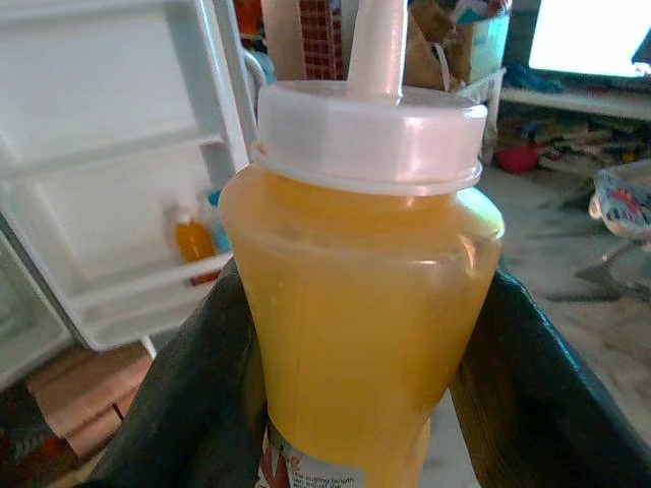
Using depth, how far is the surface at [192, 16] from the white nozzle cap at [368, 138]?

625 mm

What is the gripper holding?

A squeeze bottle of yellow-orange liquid.

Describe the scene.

A clear squeeze bottle with a white top and yellow-orange contents is held between dark gripper fingers. Behind it on the left is an open white door with shelves, like a fridge door, holding a small orange bottle. On the right is a cluttered room with a bright screen and a grey floor.

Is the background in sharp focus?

No, it's somewhat blurry.

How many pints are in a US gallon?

8 US pints.

For this image, is the surface at [156, 251] less than 1500 mm away from the camera?

yes

Quick one: the surface at [270, 384] or the surface at [60, 284], which is farther out from the camera?

the surface at [60, 284]

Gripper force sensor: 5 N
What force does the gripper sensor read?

The gripper force sensor reads 5 N.

